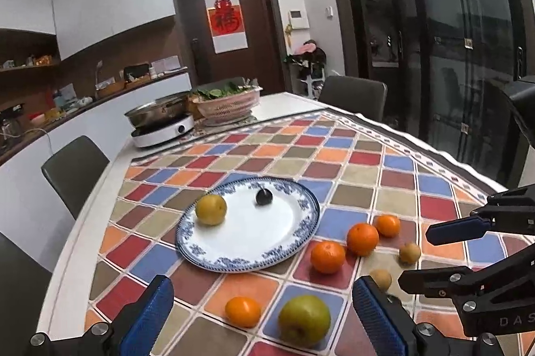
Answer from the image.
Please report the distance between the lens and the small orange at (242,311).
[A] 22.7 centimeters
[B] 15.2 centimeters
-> A
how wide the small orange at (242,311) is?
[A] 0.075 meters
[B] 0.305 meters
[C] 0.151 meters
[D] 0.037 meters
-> D
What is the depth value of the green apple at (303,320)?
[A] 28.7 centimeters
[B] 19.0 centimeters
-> B
